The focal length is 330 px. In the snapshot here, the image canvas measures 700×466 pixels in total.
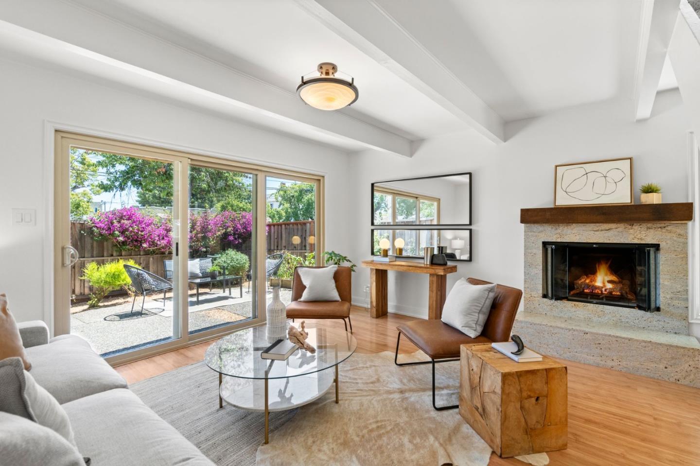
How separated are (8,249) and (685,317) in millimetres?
5412

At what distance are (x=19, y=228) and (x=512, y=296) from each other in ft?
11.9

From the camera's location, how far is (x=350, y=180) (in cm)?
534

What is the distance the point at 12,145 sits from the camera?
7.88 ft

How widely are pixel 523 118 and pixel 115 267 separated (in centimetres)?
444

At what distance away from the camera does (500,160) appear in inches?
155

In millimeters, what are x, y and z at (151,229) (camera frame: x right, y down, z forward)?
(-1923, -33, 3236)

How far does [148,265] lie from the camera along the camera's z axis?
127 inches

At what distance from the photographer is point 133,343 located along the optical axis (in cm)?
311

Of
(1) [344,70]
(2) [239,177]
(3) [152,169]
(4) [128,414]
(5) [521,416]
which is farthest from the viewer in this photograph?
(2) [239,177]

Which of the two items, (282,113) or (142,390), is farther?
(282,113)

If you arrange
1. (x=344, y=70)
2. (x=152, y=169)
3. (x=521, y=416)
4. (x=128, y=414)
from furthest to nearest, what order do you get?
(x=152, y=169)
(x=344, y=70)
(x=521, y=416)
(x=128, y=414)

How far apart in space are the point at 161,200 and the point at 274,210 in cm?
136

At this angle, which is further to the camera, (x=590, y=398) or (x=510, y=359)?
(x=590, y=398)

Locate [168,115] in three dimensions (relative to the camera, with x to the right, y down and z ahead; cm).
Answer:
(-174, -112, 319)

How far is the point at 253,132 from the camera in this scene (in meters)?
3.92

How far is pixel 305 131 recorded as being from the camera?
4.06 m

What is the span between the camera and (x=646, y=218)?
2.93 m

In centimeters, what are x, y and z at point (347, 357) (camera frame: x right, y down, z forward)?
(-2, 80, 213)

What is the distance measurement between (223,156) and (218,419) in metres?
2.60

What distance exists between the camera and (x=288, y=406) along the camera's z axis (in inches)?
79.6

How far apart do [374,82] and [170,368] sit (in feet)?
9.99

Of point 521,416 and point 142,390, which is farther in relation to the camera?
point 142,390
